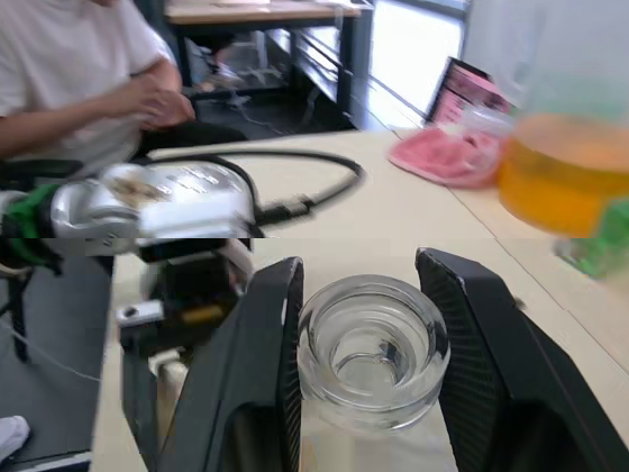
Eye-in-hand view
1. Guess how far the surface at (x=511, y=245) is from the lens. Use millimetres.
478 millimetres
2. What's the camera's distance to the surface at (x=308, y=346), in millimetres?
84 millimetres
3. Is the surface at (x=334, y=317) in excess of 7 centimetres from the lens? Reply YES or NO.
YES
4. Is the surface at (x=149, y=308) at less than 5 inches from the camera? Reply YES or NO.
NO
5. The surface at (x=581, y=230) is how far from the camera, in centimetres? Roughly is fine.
49 centimetres
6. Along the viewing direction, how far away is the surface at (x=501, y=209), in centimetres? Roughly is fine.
54 centimetres
